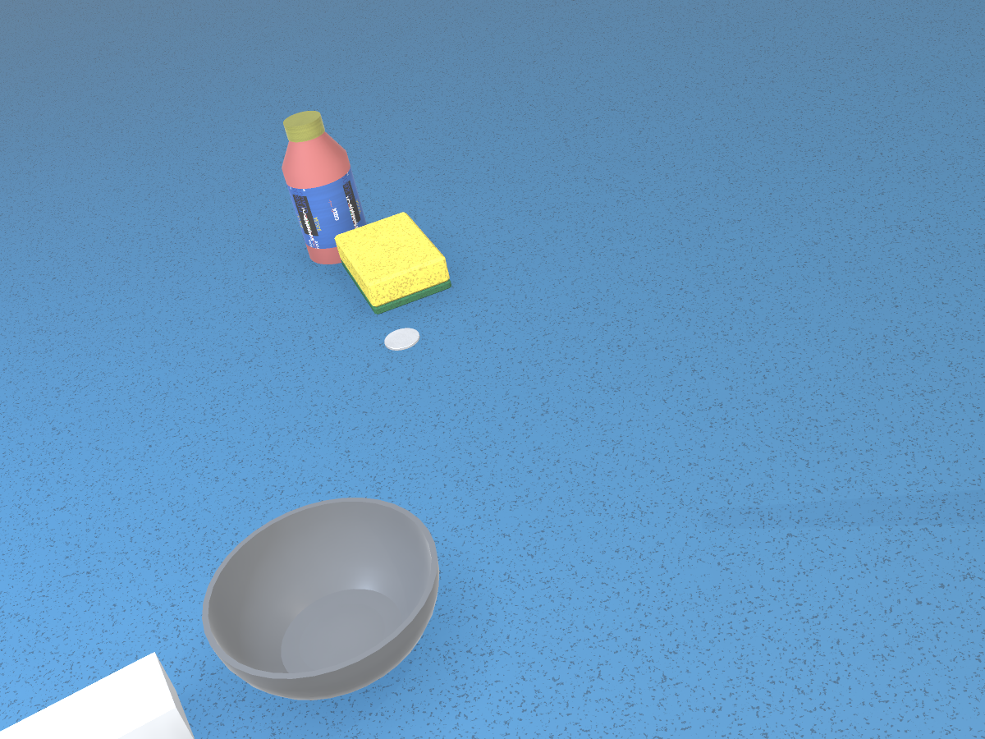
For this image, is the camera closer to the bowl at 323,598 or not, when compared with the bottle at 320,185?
yes
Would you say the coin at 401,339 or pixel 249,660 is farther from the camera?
the coin at 401,339
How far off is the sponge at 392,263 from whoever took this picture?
79.8 centimeters
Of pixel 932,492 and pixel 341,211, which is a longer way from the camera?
pixel 341,211
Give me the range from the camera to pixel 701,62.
108.9 centimeters
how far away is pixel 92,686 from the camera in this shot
50.0 centimeters
